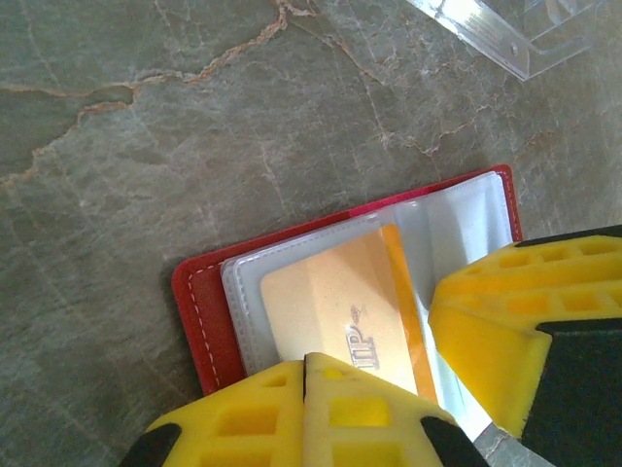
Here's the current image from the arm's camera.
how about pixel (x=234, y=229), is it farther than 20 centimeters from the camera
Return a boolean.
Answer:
False
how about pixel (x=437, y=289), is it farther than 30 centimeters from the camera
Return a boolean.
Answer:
False
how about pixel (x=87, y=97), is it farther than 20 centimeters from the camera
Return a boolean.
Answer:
False
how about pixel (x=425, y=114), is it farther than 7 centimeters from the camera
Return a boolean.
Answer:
True
